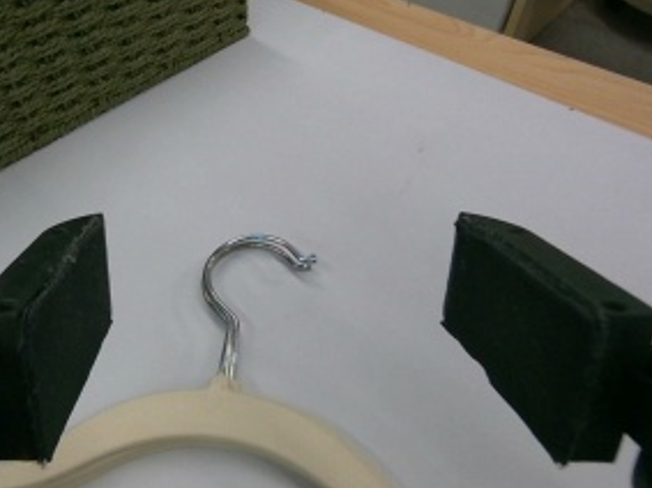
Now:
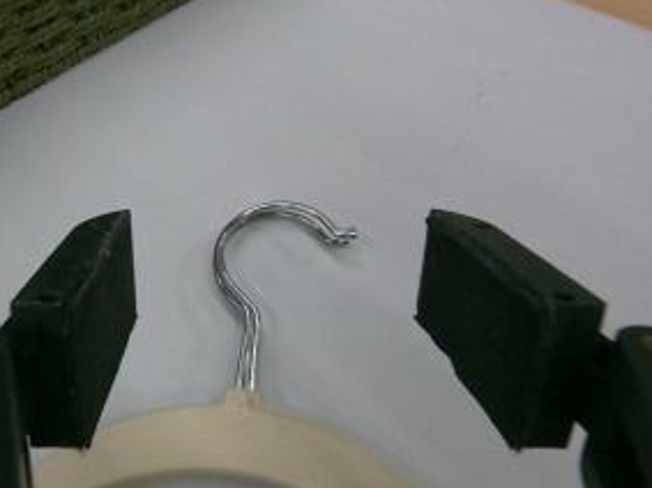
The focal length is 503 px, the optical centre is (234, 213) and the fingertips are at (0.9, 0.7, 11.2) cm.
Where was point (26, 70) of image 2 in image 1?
[47, 125]
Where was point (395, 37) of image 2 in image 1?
[353, 103]
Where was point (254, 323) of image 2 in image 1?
[235, 328]
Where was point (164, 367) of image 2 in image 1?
[161, 363]
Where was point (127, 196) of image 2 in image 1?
[129, 230]
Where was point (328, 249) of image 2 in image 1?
[295, 273]
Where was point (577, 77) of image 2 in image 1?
[498, 137]
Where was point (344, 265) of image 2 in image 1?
[308, 286]
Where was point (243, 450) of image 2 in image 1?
[226, 424]
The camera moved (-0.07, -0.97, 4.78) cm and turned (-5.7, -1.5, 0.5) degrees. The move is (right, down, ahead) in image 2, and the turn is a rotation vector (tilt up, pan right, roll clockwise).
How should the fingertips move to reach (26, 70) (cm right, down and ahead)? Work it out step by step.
Same point in image 1: (47, 125)
Lens distortion: small
Without the rotation = (47, 125) rotated by (5.7, 1.5, -0.5) degrees = (57, 75)
Disparity in x = 57 - 26 = 31 px
Pixels from centre = 57 - 234 = -177 px
Depth = (focal length * move right - pixels from centre * move ahead) / disparity = (503 * (-0.07) - (-177) * 4.78) / 31 = (-35.21 - (-846.06)) / 31 = 810.85 / 31 = 26.2 cm
Right of the camera = (x - centre x) * depth / focal length = (26 - 234) * 26.2 / 503 = -10.8 cm
Down from the camera = (y - centre y) * depth / focal length = (70 - 213) * 26.2 / 503 = -7.4 cm
Offset = (right, down, depth) - fingertips = (-10.8, -7.4, 26.2) - (0.9, 0.7, 11.2) = (-11.7, -8.1, 15.0) cm
Between the fingers? no
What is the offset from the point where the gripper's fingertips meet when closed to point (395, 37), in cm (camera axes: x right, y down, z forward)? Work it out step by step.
Same point in image 1: (353, 103)
Lens distortion: small
Without the rotation = (353, 103) rotated by (5.7, 1.5, -0.5) degrees = (369, 47)
Disparity in x = 369 - 395 = -26 px
Pixels from centre = 369 - 234 = 135 px
Depth = (focal length * move right - pixels from centre * move ahead) / disparity = (503 * (-0.07) - 135 * 4.78) / (-26) = (-35.21 - 645.3) / (-26) = -680.51 / (-26) = 26.2 cm
Right of the camera = (x - centre x) * depth / focal length = (395 - 234) * 26.2 / 503 = 8.4 cm
Down from the camera = (y - centre y) * depth / focal length = (37 - 213) * 26.2 / 503 = -9.2 cm
Offset = (right, down, depth) - fingertips = (8.4, -9.2, 26.2) - (0.9, 0.7, 11.2) = (7.5, -9.9, 15.0) cm
Between the fingers? no
